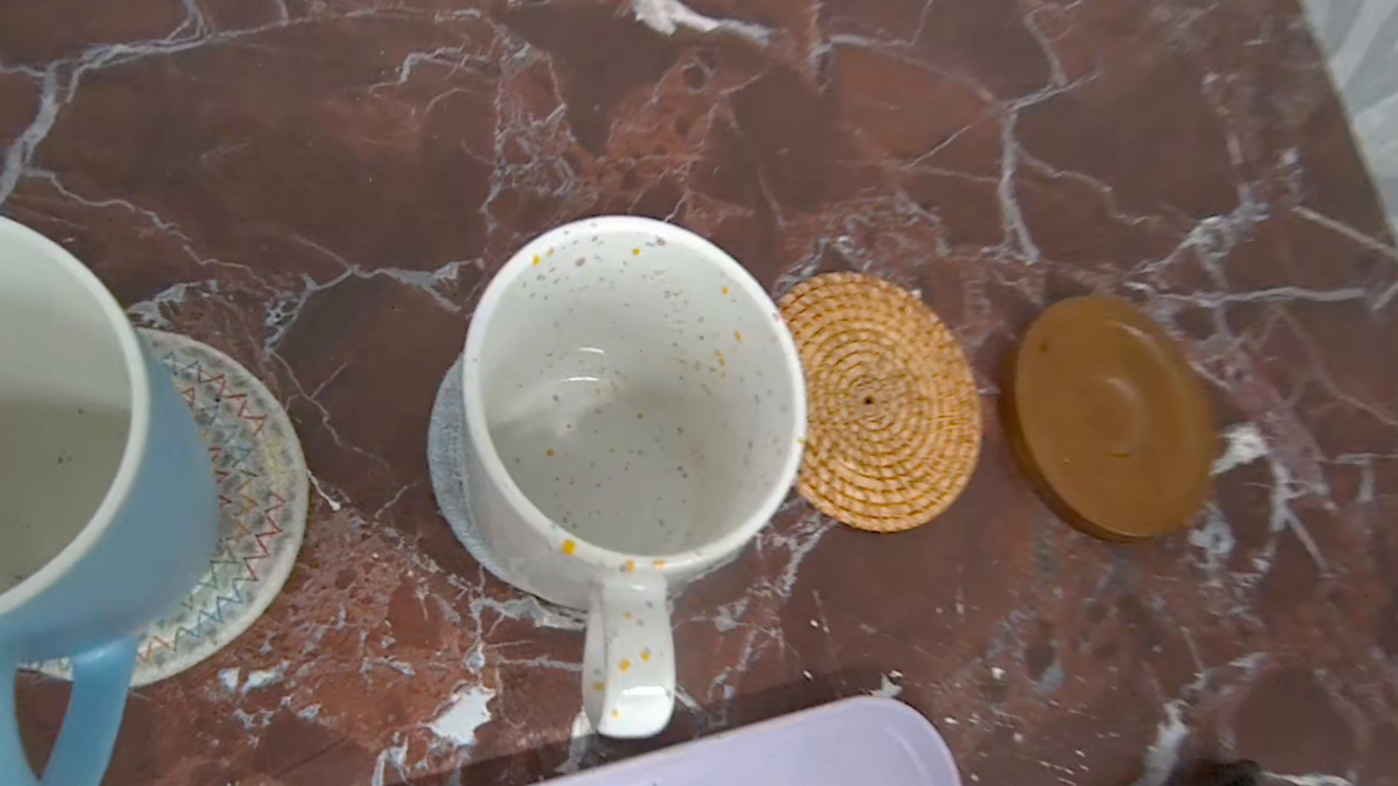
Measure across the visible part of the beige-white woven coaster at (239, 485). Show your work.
Real span ≈ 9.0 cm
Edge pixels: (221, 648), (225, 354)
Span in the image = √((225 − 221)² + (648 − 354)²) = 294 px
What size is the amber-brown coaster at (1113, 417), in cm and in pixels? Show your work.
Real span ≈ 11.1 cm
Edge pixels: (1035, 320), (1187, 526)
Span in the image = √((1187 − 1035)² + (526 − 320)²) = 256 px
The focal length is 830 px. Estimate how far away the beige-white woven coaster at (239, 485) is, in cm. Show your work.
Depth = focal length × real span ÷ span in the image = 830 × 9.0 ÷ 294 = 25.4 cm
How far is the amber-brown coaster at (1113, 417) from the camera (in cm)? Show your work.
Depth = focal length × real span ÷ span in the image = 830 × 11.1 ÷ 256 = 36.0 cm
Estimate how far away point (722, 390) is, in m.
0.265
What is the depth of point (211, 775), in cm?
25.0
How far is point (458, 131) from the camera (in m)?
0.327
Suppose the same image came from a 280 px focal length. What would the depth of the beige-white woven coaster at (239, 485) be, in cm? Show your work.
Depth = focal length × real span ÷ span in the image = 280 × 9.0 ÷ 294 = 8.6 cm
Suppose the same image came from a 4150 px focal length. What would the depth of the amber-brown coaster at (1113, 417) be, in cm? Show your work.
Depth = focal length × real span ÷ span in the image = 4150 × 11.1 ÷ 256 = 179.9 cm
